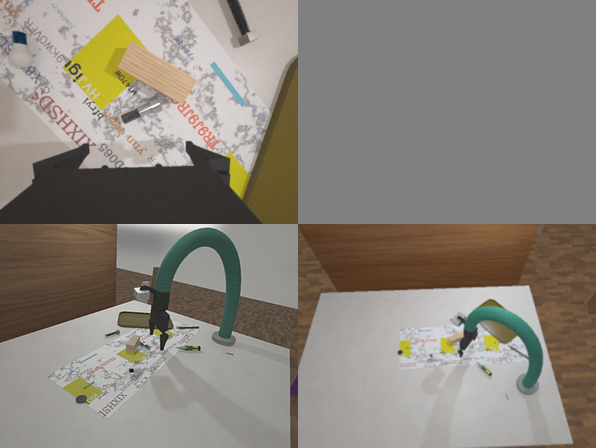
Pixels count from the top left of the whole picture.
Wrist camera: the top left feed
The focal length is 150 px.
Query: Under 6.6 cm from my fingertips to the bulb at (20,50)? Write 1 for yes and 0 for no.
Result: 0
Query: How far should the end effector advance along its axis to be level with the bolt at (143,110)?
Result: 8 mm
